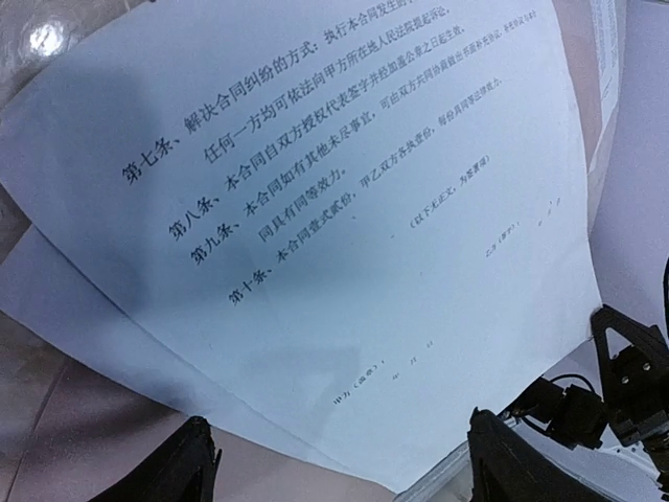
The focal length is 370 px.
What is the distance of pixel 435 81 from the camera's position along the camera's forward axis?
0.113 m

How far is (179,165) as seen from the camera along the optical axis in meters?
0.078

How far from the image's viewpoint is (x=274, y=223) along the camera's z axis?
9.9 centimetres

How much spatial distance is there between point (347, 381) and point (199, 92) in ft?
0.372

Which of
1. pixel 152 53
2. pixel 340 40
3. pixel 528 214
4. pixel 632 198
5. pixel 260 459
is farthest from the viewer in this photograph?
pixel 632 198

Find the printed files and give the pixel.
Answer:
(345, 209)

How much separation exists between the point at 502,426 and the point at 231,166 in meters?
0.093

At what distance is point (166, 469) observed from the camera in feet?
0.217

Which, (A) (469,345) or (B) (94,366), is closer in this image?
(B) (94,366)

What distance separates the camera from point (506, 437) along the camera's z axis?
74 mm

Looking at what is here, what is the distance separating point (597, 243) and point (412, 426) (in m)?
0.615

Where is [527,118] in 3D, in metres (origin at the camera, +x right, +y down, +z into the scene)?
(0.087, -0.060, 0.144)

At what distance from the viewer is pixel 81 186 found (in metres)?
0.065

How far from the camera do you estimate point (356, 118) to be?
0.337 feet

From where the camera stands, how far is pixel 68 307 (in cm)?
7.0

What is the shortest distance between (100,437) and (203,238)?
2.69 inches

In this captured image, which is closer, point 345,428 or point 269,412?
point 269,412

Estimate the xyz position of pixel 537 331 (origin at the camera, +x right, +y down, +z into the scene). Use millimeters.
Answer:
(135, 53, 218)
